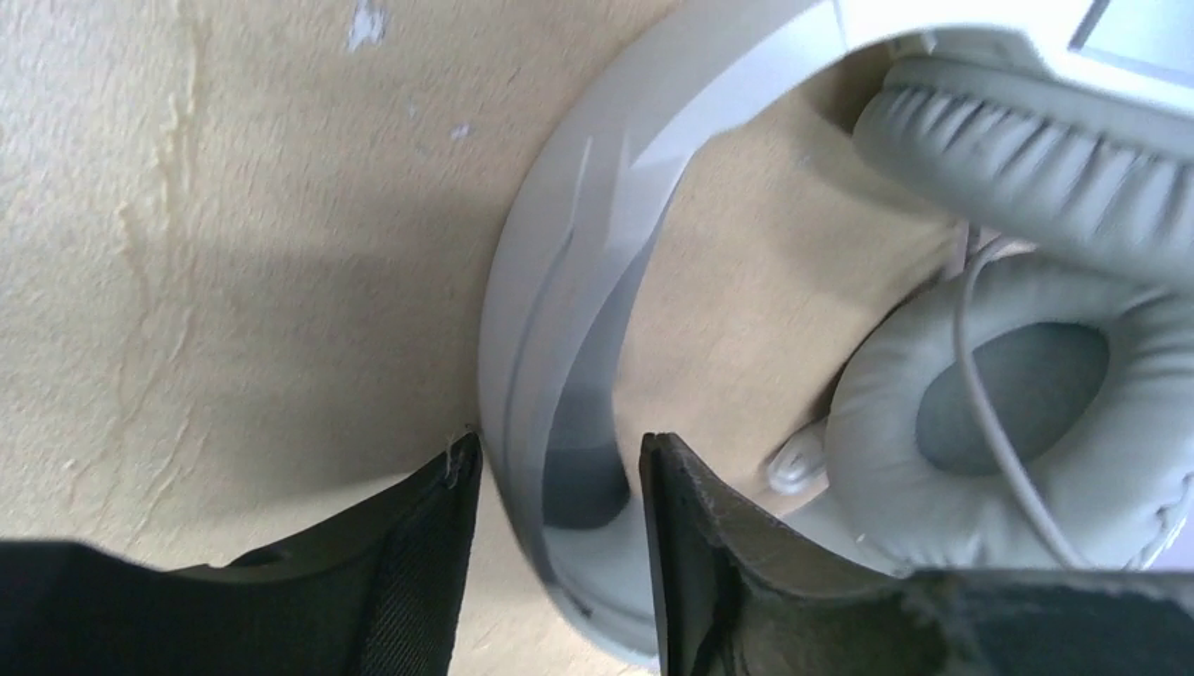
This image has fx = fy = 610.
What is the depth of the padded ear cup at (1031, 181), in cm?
10.0
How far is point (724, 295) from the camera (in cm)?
16.8
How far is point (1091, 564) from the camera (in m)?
0.147
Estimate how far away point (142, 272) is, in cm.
9.9
